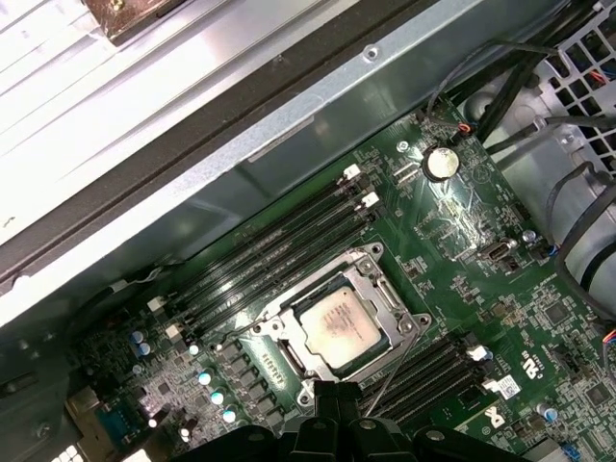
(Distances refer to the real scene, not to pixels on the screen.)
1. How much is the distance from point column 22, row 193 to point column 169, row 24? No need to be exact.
17 cm
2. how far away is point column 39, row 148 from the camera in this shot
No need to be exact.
28 cm
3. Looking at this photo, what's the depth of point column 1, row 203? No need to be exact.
28 cm
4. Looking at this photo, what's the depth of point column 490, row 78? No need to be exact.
26 cm
